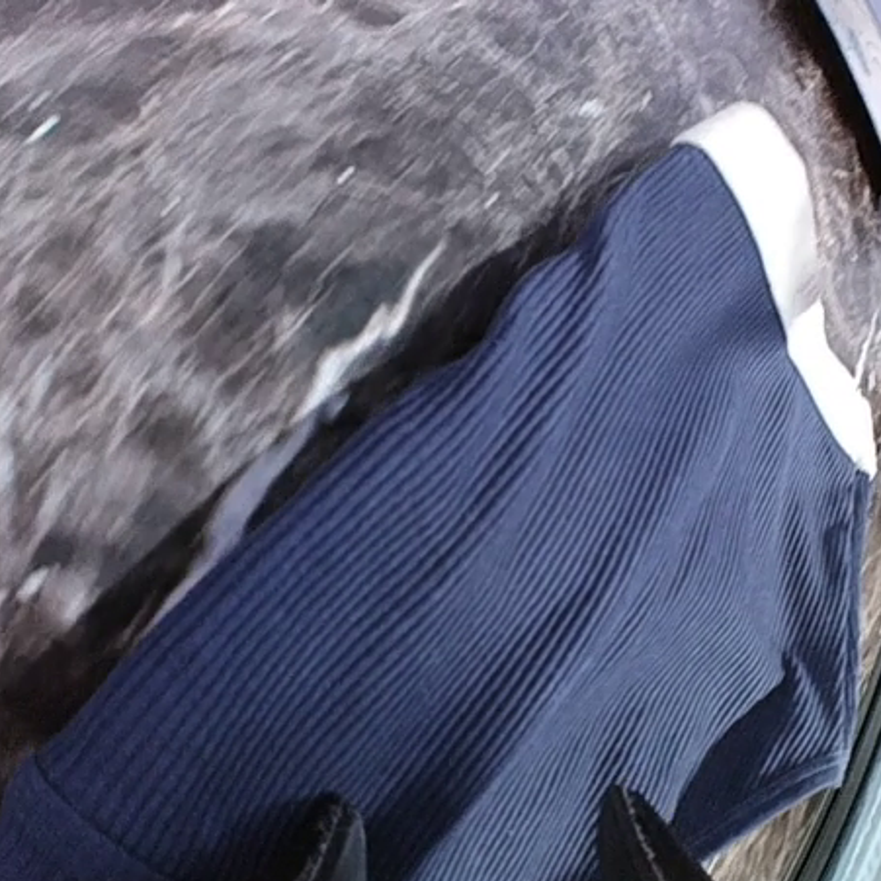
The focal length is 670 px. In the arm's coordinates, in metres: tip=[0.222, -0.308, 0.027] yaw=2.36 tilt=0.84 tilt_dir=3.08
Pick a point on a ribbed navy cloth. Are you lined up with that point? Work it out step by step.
Ribbed navy cloth: pixel (571, 577)
Spot straight below the gripper: (449, 812)
Error right in the picture ≈ 0.028 m
Error up in the picture ≈ 0.037 m
Picture right, in the arm's axes = (cos(yaw), sin(yaw)) = (cos(2.36), sin(2.36)) = (-0.710, 0.704)
Picture up, in the arm's axes = (-sin(yaw), cos(yaw)) = (-0.704, -0.710)
Move = error right · picture right + error up · picture up = 0.028 · (-0.710, 0.704) + 0.037 · (-0.704, -0.710) = (-0.046, -0.007) m
Goal = tip + move = (0.222, -0.308) + (-0.046, -0.007) = (0.176, -0.315) m
Length of the move = √((-0.046)² + (-0.007)²) = 0.047 m
Lined up (within 0.02 m)? 0.047 ≥ 0.02, so no
